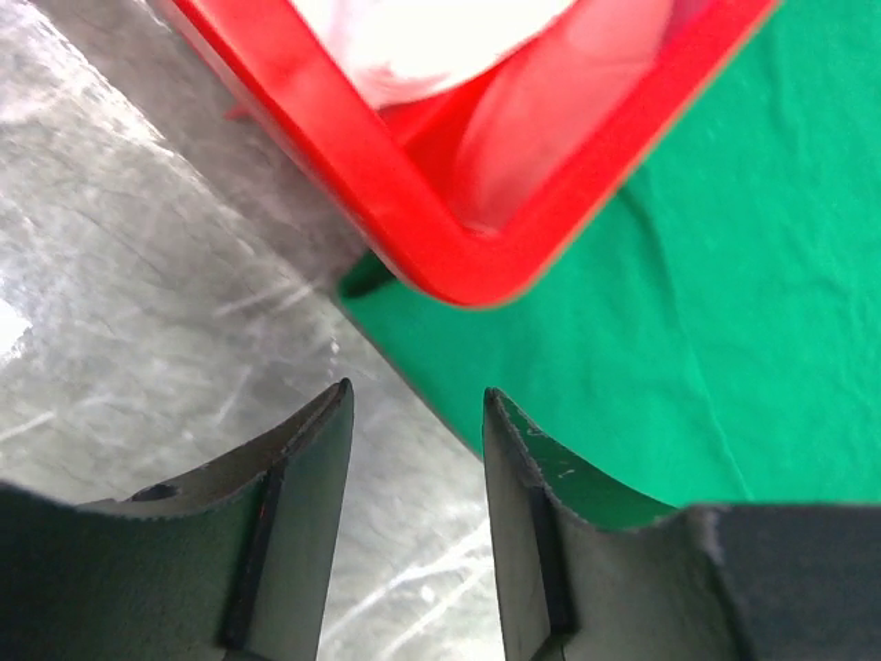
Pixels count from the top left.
sideways alignment to the green cloth seen at (695, 350) (cm) = right: 13.8
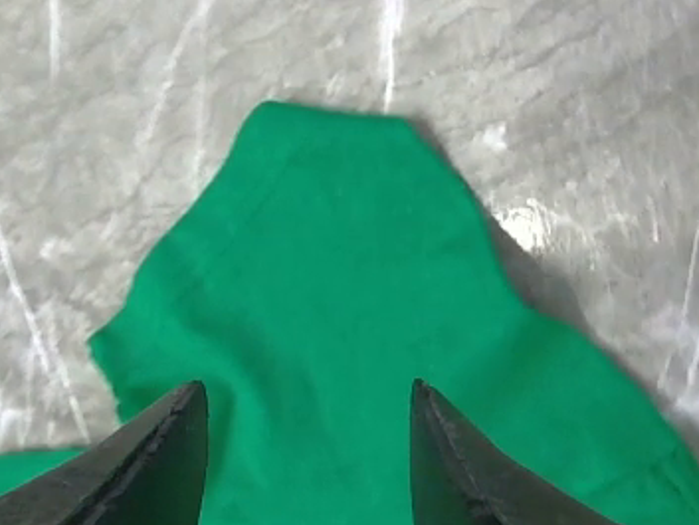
sideways alignment to the green cloth seen at (327, 278) (cm) = right: 0.3
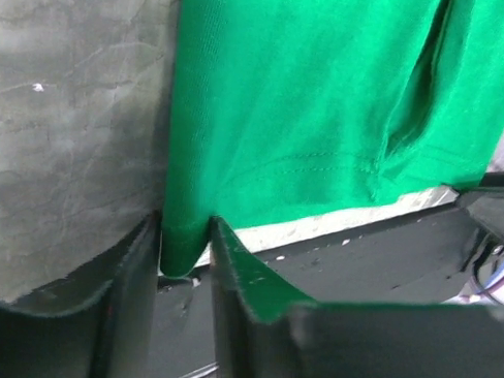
sideways alignment to the green t-shirt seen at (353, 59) (cm) = right: 6.7
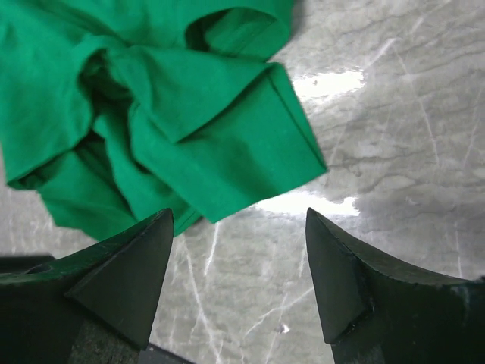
sideways alignment to the green cloth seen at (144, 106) (cm) = left: 6.8
